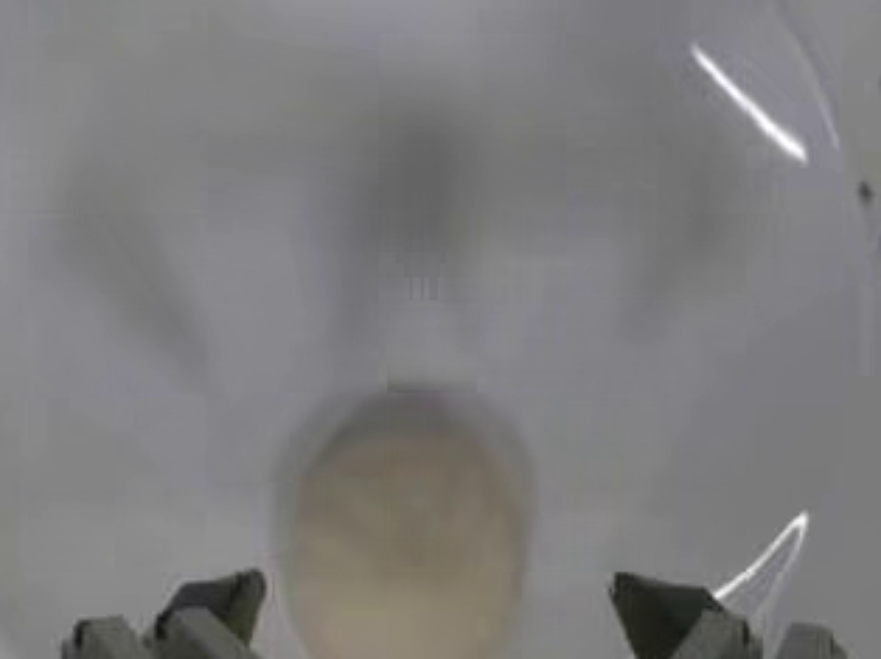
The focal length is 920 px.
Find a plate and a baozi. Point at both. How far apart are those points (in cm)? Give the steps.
Plate: at (54, 276), depth ≈ 28.4 cm
Baozi: at (408, 514), depth ≈ 30.8 cm
Gap across the image ≈ 13.4 cm
Depth gap = 30.8 - 28.4 = 2.4 cm
Total distance = sqrt(gap across the image^2 + depth gap^2) = sqrt(13.4^2 + 2.4^2) = 13.6 cm
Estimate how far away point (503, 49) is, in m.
0.31
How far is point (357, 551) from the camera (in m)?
0.30
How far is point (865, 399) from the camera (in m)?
0.34
